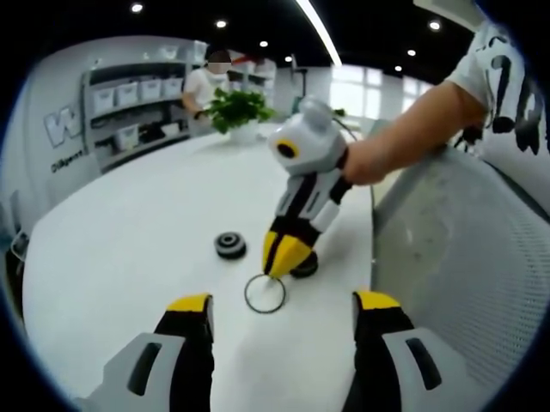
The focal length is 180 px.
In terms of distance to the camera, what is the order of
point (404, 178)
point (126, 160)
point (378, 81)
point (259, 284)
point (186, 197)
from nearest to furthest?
1. point (259, 284)
2. point (404, 178)
3. point (186, 197)
4. point (126, 160)
5. point (378, 81)

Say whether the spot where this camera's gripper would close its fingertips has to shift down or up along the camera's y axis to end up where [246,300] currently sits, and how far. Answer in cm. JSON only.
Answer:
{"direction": "down", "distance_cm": 3.9}

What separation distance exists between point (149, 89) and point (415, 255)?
8.311ft

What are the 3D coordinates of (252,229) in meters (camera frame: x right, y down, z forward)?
(-0.044, 0.030, 0.292)

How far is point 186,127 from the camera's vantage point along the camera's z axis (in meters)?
2.42

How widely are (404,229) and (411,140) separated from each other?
0.497 ft

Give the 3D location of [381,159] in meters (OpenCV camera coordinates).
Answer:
(0.132, -0.067, 0.202)

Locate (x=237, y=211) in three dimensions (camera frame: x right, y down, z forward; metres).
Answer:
(-0.078, 0.001, 0.337)

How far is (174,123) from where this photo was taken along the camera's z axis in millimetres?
2143

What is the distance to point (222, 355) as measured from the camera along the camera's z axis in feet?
0.41

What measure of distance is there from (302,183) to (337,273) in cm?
12.3

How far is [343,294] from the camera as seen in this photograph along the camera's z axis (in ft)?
0.62

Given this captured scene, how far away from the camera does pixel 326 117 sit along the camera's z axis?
16.6cm

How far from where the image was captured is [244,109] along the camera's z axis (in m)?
0.75

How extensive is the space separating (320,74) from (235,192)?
5.32 metres

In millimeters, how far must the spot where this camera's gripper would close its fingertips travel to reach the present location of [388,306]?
69

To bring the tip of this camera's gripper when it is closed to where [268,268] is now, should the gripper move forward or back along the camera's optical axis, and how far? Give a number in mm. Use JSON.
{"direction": "forward", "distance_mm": 82}

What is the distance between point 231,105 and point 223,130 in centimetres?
13.1

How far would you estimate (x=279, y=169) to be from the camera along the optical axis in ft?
1.77

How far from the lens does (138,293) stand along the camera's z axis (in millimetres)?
167

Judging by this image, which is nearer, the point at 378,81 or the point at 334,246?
the point at 334,246

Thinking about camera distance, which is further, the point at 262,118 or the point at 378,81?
the point at 378,81

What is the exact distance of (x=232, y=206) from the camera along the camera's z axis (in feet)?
1.16

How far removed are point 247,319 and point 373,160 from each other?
23.3 centimetres

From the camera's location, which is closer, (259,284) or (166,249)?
(259,284)

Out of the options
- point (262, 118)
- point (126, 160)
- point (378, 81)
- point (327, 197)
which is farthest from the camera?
point (378, 81)

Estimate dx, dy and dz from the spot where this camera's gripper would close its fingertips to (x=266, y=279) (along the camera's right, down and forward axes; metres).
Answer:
(-0.019, 0.023, 0.094)
